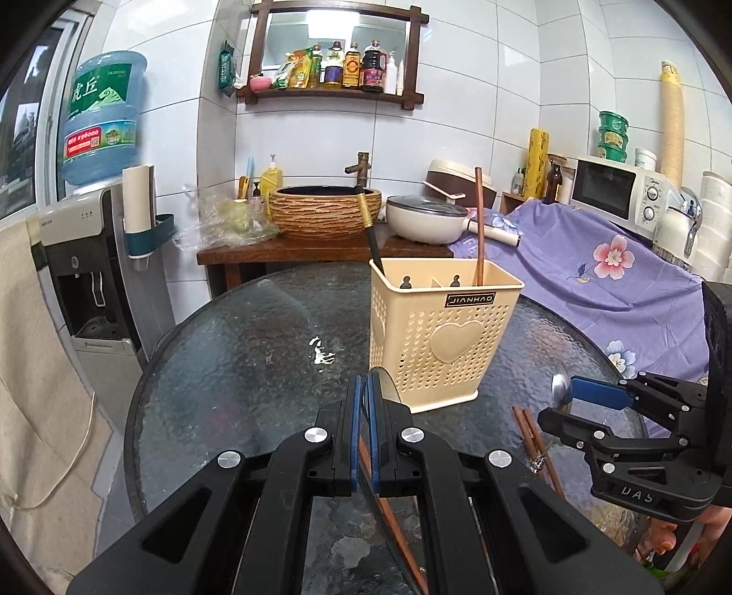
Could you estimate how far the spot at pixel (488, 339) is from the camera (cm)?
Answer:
26.8 centimetres
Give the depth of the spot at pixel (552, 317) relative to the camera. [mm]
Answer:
525 millimetres
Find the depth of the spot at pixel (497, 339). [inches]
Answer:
10.8 inches
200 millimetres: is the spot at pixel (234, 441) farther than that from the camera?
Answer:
Yep
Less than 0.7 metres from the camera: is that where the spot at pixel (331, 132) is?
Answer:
Nope
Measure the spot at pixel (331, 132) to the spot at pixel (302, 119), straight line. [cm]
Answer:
13.9 centimetres
